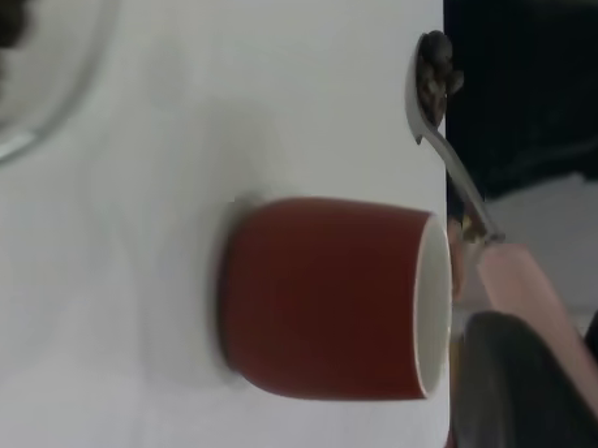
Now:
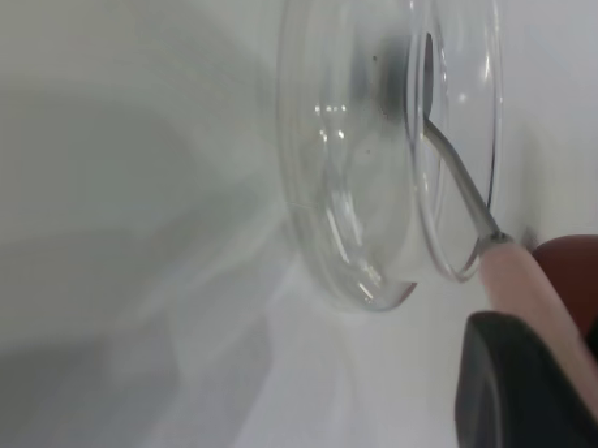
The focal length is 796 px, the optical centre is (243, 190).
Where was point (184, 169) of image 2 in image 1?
out of view
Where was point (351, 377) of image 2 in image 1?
out of view
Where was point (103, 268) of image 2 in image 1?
out of view
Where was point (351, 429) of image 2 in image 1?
out of view
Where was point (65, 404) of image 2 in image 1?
out of view
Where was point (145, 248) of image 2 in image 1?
out of view
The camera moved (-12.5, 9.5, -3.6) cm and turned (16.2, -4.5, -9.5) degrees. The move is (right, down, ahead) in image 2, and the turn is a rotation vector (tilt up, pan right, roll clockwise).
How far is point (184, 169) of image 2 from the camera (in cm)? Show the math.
In image 1: out of view, so can't triangulate
Depth by eye ~ 12.9 cm
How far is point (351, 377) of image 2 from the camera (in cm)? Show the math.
In image 1: out of view, so can't triangulate
Depth by eye ~ 19.4 cm
